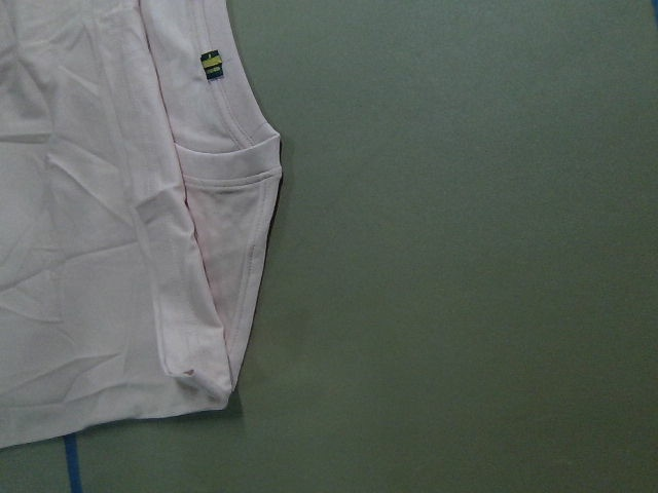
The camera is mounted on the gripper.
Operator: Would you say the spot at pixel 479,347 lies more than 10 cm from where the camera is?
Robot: Yes
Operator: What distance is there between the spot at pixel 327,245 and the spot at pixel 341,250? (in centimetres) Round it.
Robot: 1
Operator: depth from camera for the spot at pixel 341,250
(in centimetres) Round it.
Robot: 27
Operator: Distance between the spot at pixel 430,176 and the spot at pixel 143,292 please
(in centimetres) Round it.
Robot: 19
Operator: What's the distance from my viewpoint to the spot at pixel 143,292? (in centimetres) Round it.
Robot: 30
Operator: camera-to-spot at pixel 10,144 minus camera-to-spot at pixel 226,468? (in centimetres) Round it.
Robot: 5
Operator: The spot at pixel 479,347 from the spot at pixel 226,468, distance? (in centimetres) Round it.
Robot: 16
